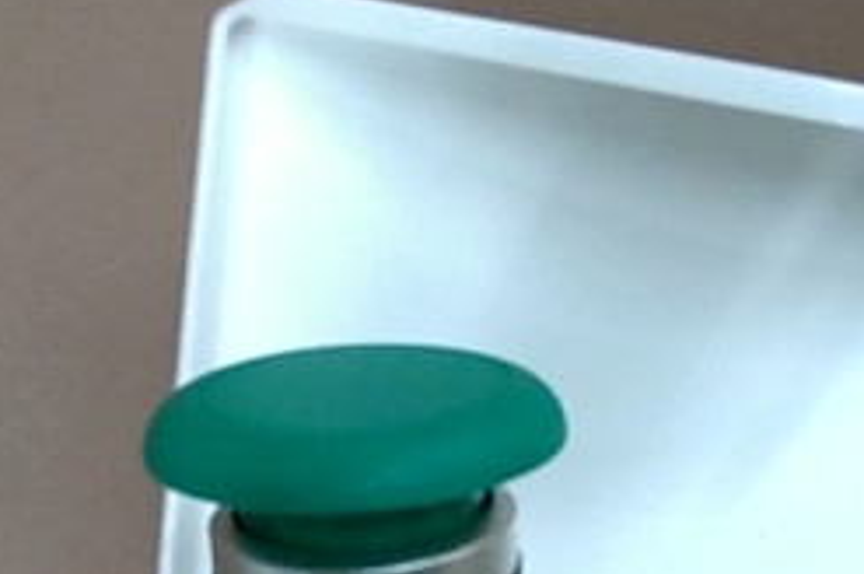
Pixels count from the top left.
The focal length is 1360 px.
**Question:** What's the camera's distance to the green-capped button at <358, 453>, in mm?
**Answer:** Close to 124mm.

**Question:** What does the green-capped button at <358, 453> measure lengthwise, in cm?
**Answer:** Roughly 3.9cm.

